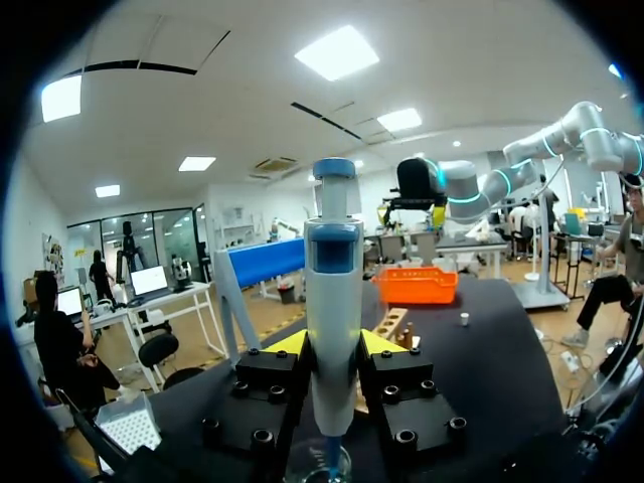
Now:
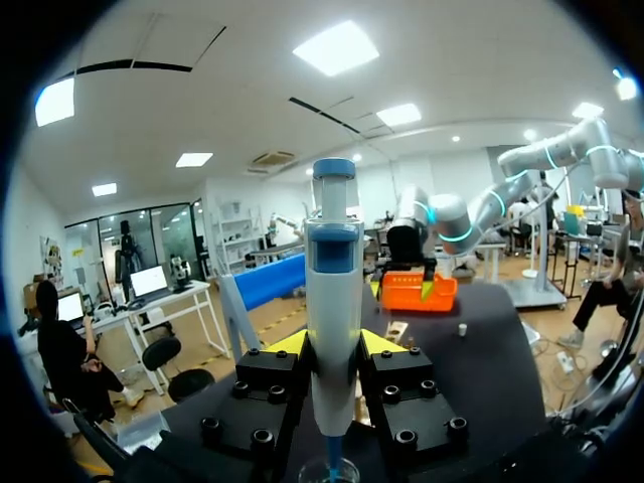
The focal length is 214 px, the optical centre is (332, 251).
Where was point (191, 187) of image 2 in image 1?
[194, 192]
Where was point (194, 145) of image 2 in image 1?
[197, 147]
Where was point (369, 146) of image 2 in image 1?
[371, 152]
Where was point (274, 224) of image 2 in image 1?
[275, 229]
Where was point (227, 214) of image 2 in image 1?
[230, 220]
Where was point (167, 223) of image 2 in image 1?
[169, 229]
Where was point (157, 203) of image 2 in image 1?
[160, 207]
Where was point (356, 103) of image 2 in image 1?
[357, 108]
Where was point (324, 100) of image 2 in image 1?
[326, 105]
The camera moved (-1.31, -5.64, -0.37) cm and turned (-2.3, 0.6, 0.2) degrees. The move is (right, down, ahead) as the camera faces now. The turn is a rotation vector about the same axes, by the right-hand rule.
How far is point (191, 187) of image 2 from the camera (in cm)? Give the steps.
In image 1: (194, 192)
Lens distortion: too large to triangulate
Depth by eye ≈ 448.6 cm
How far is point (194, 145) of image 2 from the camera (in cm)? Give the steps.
In image 1: (197, 147)
Lens distortion: too large to triangulate
Depth by eye ≈ 246.6 cm
